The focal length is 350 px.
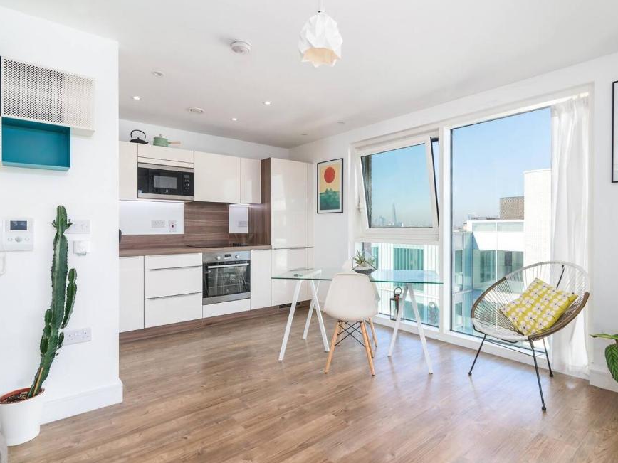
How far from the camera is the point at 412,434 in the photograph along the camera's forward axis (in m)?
2.05

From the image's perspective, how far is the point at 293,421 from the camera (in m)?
2.22

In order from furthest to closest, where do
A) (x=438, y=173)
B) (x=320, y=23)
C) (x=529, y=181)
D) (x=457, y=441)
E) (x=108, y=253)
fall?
(x=438, y=173) > (x=529, y=181) > (x=108, y=253) > (x=457, y=441) > (x=320, y=23)

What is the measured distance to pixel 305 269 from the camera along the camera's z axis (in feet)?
12.1

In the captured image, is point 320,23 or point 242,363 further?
point 242,363

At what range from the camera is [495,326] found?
110 inches

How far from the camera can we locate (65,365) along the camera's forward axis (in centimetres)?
238

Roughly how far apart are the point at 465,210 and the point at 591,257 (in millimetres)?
1224

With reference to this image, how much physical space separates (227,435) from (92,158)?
201cm

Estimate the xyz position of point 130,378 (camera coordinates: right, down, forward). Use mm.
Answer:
(-1459, 1207, 2947)

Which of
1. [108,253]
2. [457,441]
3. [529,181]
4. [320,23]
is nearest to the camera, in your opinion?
[320,23]

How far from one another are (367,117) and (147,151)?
8.75 ft

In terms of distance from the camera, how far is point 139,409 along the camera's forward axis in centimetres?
244

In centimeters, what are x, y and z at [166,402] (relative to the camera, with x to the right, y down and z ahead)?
(-99, 121, 251)

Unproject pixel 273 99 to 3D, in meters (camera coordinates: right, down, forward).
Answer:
(-0.36, -1.37, 3.63)

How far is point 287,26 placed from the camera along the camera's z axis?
90.0 inches

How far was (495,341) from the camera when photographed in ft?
11.0

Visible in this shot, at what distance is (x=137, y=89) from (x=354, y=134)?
2.62 meters

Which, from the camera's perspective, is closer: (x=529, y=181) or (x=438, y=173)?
(x=529, y=181)

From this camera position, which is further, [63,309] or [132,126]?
[132,126]

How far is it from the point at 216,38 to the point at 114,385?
99.9 inches

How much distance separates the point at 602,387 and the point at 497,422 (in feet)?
3.64

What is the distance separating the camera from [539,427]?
2083 mm
